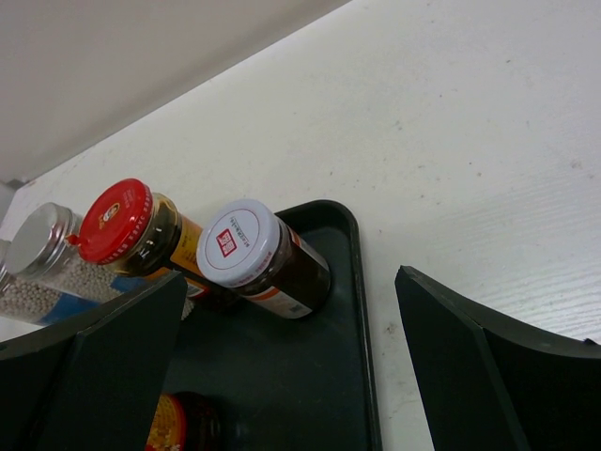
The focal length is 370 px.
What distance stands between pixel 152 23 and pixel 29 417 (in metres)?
0.579

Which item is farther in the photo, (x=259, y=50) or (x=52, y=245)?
(x=259, y=50)

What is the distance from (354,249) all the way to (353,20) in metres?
0.329

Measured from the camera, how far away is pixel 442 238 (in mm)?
275

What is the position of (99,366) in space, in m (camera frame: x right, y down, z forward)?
(-0.047, 0.032, 0.085)

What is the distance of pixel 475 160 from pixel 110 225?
0.902 feet

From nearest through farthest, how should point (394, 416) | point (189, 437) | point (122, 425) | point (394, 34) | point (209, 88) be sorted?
1. point (122, 425)
2. point (394, 416)
3. point (189, 437)
4. point (394, 34)
5. point (209, 88)

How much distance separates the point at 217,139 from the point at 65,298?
0.255 metres

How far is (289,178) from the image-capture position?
0.382 m

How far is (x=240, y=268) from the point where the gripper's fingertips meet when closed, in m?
0.085

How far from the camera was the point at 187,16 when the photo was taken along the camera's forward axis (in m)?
0.510

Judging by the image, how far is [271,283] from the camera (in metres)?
0.244

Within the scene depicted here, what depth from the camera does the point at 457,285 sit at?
0.255 meters

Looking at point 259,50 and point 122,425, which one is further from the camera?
point 259,50

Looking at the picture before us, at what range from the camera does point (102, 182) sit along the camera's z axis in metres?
0.581

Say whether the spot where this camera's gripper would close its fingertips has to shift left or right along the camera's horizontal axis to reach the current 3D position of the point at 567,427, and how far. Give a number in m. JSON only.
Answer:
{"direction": "right", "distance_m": 0.047}

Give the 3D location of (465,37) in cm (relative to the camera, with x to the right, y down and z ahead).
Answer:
(15.9, -18.6, 35.5)

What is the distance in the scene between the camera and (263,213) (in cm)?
24.0

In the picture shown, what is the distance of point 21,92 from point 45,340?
2.307ft

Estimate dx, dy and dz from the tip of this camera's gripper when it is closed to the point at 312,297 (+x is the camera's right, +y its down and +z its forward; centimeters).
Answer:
(1.3, 3.3, 13.2)

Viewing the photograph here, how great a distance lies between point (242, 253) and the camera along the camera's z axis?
23.3 centimetres

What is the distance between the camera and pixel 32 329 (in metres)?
0.488

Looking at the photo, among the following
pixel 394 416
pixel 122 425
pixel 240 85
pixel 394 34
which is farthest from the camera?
pixel 240 85

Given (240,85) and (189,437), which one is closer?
(189,437)

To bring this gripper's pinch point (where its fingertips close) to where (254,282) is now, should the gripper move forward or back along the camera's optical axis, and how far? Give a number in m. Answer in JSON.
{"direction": "forward", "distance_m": 0.087}

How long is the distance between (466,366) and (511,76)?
308mm

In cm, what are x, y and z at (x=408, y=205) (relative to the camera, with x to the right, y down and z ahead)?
(8.7, -1.9, 30.1)
